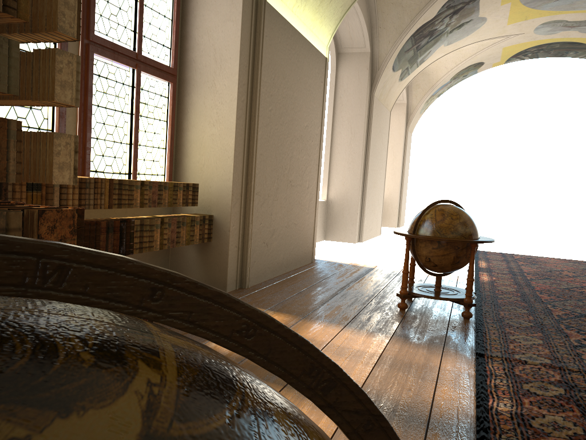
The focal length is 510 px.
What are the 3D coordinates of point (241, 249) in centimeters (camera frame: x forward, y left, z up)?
(715, 72, -27)

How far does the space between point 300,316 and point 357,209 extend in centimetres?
862

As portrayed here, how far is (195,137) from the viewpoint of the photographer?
6841mm

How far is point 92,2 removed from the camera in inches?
204

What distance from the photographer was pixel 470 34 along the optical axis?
16508 mm

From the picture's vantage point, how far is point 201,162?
22.4ft

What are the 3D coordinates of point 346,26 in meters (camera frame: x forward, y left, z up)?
(13.17, -1.39, 5.29)

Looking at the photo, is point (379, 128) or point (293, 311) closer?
point (293, 311)

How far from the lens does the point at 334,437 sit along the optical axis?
3039mm

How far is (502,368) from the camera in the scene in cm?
443

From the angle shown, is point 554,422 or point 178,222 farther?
point 178,222

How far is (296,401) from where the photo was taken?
354 centimetres

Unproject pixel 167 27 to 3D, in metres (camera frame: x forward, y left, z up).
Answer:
(6.52, 1.61, 2.60)

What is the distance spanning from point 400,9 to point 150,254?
32.3 ft

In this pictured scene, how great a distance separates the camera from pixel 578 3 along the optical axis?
49.8 feet

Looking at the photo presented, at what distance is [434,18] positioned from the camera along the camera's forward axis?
44.8ft

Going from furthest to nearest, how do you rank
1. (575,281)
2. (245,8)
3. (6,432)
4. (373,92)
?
(373,92), (575,281), (245,8), (6,432)

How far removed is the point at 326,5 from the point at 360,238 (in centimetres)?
718

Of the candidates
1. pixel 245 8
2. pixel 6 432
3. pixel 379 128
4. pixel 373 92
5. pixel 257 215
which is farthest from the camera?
pixel 379 128

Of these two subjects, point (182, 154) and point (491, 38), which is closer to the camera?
point (182, 154)

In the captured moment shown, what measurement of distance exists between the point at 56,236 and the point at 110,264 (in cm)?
253

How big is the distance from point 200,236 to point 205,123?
5.02ft

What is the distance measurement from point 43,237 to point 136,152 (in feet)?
12.0
